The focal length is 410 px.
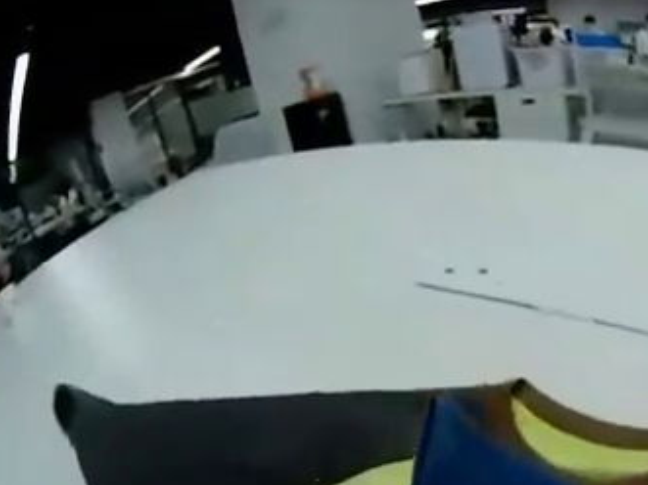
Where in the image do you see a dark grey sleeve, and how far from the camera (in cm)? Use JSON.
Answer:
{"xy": [226, 446], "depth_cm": 26.8}

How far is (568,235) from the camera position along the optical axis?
40.6 centimetres

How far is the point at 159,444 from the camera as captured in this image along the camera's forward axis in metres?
0.290

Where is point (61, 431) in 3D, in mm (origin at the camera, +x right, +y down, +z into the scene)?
(-299, 180, 356)

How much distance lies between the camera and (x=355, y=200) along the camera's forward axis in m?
0.707

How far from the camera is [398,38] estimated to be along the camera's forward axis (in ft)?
10.523

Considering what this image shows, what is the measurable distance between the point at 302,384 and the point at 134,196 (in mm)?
5388

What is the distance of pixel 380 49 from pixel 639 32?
421.3 centimetres

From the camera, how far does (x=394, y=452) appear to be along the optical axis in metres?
0.222

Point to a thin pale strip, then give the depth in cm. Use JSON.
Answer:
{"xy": [562, 313], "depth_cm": 29.5}

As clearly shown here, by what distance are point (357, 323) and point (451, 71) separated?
2.596 meters

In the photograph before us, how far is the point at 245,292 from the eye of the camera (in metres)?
0.500

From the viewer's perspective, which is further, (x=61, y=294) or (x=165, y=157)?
(x=165, y=157)

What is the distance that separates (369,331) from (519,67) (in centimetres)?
237.8

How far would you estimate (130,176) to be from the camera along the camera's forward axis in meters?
4.987

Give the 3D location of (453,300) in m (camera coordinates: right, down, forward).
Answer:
(0.116, 0.051, 0.359)

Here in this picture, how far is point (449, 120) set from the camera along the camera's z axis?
2.904 m

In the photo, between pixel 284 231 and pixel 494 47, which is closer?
pixel 284 231

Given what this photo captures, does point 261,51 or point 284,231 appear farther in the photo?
point 261,51
